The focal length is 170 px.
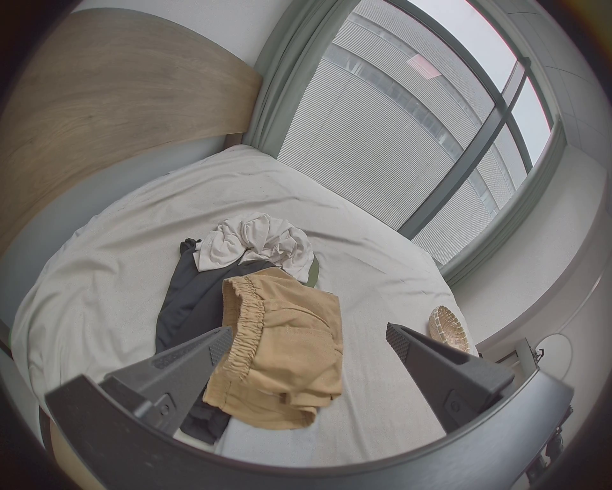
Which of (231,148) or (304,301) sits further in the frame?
(231,148)

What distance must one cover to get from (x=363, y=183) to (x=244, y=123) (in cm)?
98.3

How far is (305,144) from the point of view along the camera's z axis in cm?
109.0

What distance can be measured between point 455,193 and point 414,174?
1.388ft

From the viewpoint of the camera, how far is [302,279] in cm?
42.2

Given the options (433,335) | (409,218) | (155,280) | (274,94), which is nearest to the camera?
(155,280)

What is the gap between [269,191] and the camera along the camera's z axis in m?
0.686

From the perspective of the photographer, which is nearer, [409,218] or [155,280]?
[155,280]

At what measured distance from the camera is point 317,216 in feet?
2.447

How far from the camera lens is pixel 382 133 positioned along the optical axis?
1.004 metres

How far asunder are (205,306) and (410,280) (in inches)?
36.24

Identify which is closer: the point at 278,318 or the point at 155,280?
the point at 278,318

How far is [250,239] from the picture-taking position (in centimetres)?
37.2

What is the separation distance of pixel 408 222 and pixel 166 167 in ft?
5.914

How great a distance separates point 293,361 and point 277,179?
2.687 feet

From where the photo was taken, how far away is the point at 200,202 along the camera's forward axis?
44.0cm

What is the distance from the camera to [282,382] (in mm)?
157

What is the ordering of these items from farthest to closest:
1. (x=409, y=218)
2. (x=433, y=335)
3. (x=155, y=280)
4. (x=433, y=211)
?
1. (x=409, y=218)
2. (x=433, y=211)
3. (x=433, y=335)
4. (x=155, y=280)

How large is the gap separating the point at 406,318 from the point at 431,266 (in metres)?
0.970

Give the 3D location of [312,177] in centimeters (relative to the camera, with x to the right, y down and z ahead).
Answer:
(4.7, -53.1, 124.1)

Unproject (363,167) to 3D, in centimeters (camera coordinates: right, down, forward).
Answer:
(44.3, -60.6, 117.6)

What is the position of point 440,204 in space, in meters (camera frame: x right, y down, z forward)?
(1.171, -0.354, 1.172)

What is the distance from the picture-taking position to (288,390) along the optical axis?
156 millimetres
